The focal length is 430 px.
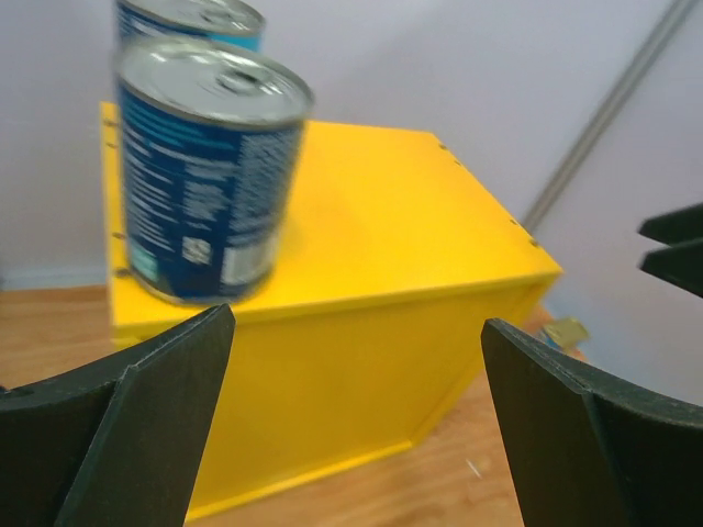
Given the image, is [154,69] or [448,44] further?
[448,44]

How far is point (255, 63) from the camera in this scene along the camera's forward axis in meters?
0.21

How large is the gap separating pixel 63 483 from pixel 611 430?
0.09 m

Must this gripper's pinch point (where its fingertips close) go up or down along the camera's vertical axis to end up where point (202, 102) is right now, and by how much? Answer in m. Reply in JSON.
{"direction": "up", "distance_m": 0.084}

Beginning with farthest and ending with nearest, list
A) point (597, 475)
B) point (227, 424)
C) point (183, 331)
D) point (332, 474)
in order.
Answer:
point (332, 474) > point (227, 424) > point (183, 331) > point (597, 475)

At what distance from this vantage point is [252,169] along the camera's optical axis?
0.18 metres

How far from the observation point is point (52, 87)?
1.535 ft

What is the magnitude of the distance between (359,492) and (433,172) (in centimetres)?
39.3

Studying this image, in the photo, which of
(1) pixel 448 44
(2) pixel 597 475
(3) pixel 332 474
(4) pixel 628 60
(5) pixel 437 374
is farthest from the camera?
(4) pixel 628 60

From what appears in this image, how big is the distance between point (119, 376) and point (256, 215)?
0.425 ft

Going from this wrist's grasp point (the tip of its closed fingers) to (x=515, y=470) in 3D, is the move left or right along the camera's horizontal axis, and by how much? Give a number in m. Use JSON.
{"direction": "right", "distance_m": 0.043}

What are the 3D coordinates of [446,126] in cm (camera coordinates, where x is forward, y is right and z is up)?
(73.3, 15.1, 24.1)

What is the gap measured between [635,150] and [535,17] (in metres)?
0.34

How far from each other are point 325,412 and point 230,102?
0.30m

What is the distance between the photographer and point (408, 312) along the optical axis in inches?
12.53

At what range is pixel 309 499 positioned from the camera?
0.51 m

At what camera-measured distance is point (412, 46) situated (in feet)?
1.99

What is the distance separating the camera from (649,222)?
0.33m

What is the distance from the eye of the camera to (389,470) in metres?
0.56

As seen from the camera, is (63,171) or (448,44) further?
(448,44)

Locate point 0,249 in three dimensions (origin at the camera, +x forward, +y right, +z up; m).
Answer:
(0.573, -0.484, 0.024)

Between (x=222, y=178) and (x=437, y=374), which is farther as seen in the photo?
(x=437, y=374)

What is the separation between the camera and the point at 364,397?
409mm

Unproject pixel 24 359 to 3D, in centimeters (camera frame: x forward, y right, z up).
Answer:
(52.1, -41.0, -11.3)

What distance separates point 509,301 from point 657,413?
1.077 ft

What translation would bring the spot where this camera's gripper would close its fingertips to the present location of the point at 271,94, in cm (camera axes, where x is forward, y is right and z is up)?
(4.5, -3.9, 9.7)

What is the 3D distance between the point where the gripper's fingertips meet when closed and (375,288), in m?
0.14
